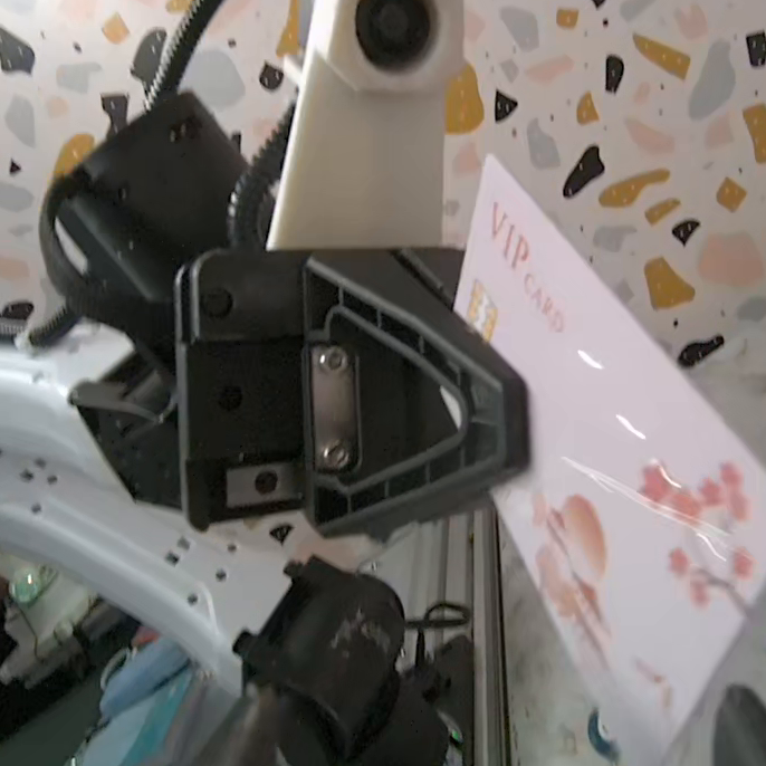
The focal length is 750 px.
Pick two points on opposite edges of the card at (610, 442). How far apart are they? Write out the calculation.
True size ≈ 8.7 cm
Endpoints: (479, 188), (722, 659)
Apparent size = √((722 − 479)² + (659 − 188)²) = 530 px
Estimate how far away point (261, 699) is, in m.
0.09
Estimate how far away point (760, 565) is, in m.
0.08
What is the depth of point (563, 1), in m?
0.65
